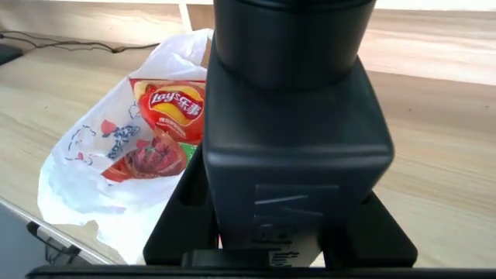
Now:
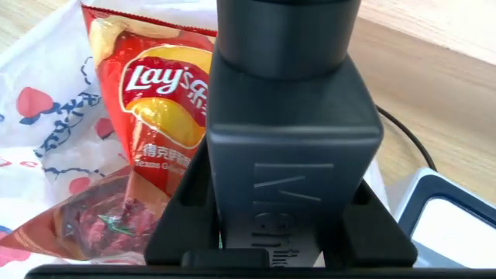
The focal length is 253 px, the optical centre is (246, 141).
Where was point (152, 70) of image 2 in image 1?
[158, 97]
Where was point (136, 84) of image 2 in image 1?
[151, 103]
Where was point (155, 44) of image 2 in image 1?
[160, 88]
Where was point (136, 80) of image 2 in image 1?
[151, 102]
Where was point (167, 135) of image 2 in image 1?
[164, 119]
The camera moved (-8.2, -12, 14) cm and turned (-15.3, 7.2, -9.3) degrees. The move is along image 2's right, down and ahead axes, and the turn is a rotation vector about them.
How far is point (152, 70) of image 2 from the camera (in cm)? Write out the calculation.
Match in image 1: (158, 97)
Lens distortion: small
Corrected for the turn = (158, 97) rotated by (15.3, -7.2, 9.3) degrees = (125, -2)
Disparity in y = -2 − 70 = -72 px
Pixels from centre = -2 − 141 = -143 px
Depth = (focal length × move down − pixels from centre × move ahead) / disparity = (253 × (-12) − (-143) × 14) / (-72) = (-3036 − (-2002)) / (-72) = -1034 / (-72) = 14.4 cm
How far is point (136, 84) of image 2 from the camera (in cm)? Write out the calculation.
Match in image 1: (151, 103)
Lens distortion: small
Corrected for the turn = (151, 103) rotated by (15.3, -7.2, 9.3) degrees = (116, 4)
Disparity in y = 4 − 84 = -80 px
Pixels from centre = 4 − 141 = -137 px
Depth = (focal length × move down − pixels from centre × move ahead) / disparity = (253 × (-12) − (-137) × 14) / (-80) = (-3036 − (-1918)) / (-80) = -1118 / (-80) = 14.0 cm
